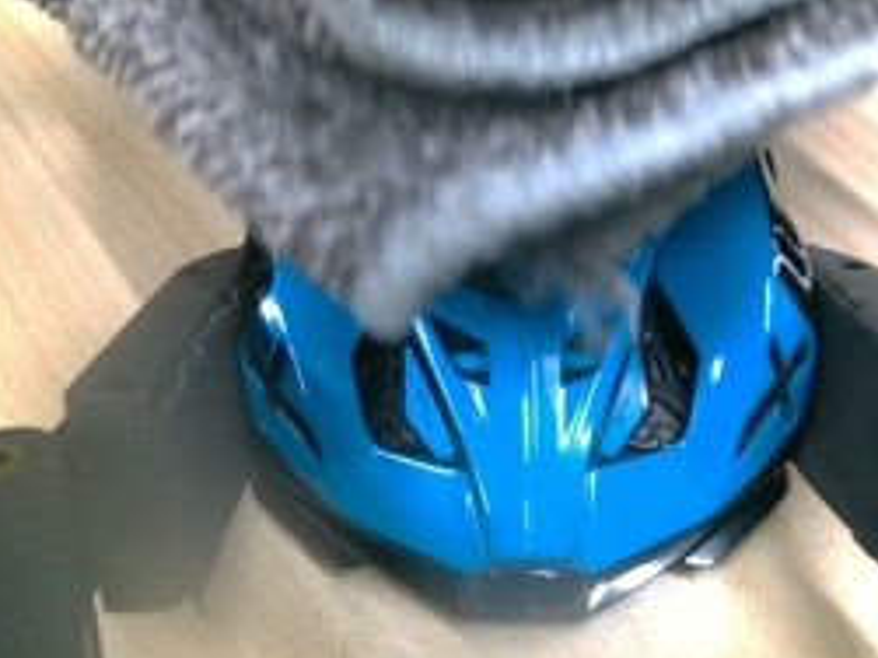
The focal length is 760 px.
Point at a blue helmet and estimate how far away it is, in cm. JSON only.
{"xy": [526, 453], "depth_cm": 7.6}
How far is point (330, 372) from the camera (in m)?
0.072
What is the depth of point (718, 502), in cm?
6.8
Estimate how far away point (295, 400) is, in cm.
7.2
